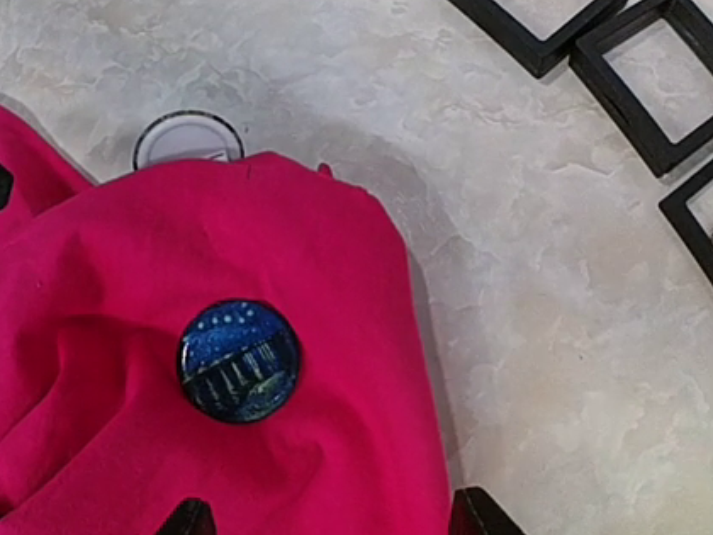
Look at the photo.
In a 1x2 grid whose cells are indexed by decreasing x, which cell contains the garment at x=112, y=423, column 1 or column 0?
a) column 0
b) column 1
b)
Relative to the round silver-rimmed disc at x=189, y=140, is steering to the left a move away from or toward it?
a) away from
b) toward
b)
